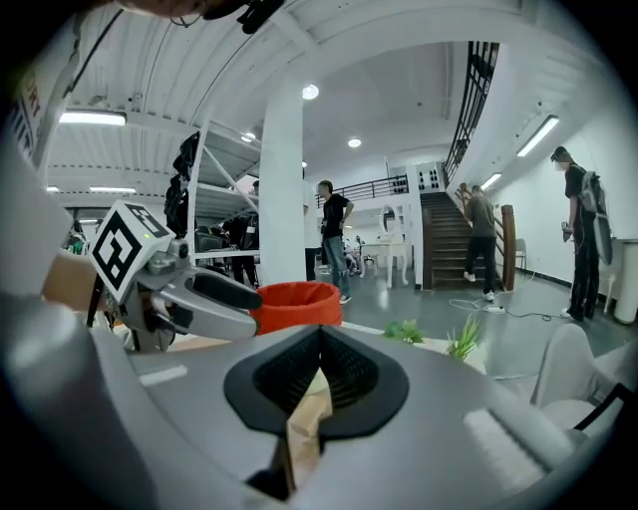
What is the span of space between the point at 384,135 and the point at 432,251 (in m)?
5.583

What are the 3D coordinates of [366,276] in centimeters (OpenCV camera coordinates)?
(102.4, 60.0, 344.8)

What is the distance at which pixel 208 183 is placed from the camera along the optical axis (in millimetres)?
1448

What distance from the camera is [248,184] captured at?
5.823 m

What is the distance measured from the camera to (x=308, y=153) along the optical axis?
6356 mm

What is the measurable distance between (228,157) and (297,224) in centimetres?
90.9

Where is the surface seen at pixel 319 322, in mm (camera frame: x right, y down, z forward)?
(-6, 113, 225)

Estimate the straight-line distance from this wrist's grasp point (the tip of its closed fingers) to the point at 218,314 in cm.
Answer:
8.7

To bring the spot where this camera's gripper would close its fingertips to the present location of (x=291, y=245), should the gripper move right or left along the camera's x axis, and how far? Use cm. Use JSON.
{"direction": "left", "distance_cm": 21.1}

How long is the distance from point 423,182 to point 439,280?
6200 millimetres

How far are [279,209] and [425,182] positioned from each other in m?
7.840

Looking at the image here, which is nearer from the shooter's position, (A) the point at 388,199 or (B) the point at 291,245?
(B) the point at 291,245

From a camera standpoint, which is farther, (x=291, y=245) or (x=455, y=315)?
(x=455, y=315)

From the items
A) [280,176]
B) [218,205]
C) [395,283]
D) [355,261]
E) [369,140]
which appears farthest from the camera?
[369,140]

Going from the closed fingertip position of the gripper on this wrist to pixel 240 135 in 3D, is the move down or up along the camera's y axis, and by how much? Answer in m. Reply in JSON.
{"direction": "up", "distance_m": 0.925}

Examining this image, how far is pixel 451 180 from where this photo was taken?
3.817 metres

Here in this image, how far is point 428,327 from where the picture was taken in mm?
1135

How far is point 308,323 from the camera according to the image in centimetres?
21.6

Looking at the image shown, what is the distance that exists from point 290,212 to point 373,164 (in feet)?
22.261

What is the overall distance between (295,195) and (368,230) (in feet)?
20.263

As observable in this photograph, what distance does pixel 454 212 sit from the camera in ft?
10.975

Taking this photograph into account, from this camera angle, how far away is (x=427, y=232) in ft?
6.646

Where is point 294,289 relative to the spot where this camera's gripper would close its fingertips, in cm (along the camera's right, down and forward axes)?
(-6.6, 4.5, 26.8)

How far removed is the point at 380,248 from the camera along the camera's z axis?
257.5 cm

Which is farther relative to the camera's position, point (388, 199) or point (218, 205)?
point (388, 199)

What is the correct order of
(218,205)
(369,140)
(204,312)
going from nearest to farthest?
(204,312) → (218,205) → (369,140)

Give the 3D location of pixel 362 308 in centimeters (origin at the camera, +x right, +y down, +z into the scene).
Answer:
(48.7, 70.9, 176.1)
